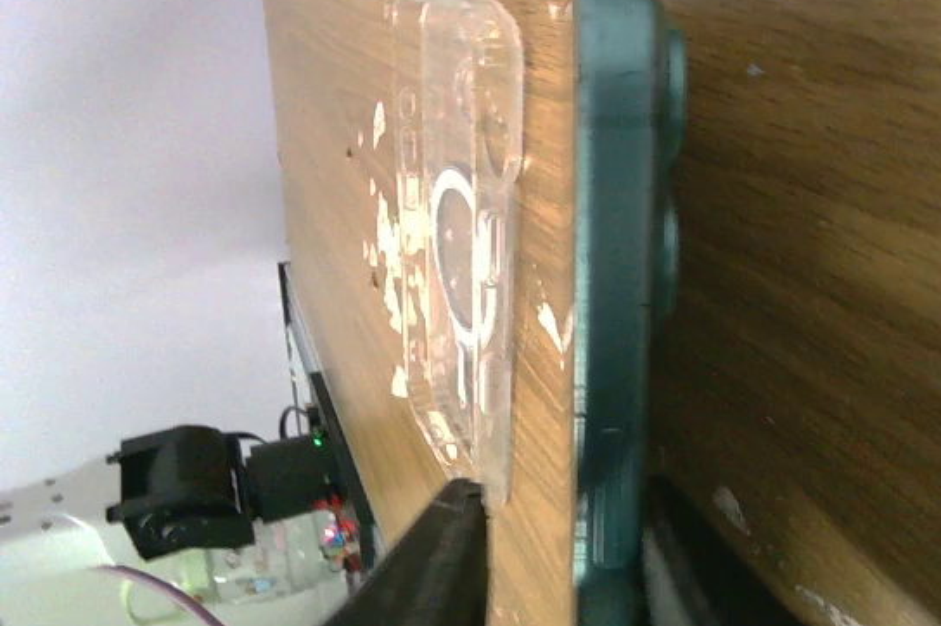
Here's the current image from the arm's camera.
Is the bare dark teal handset at (628,87) left or right of the gripper, and by how much?
right 0.006m
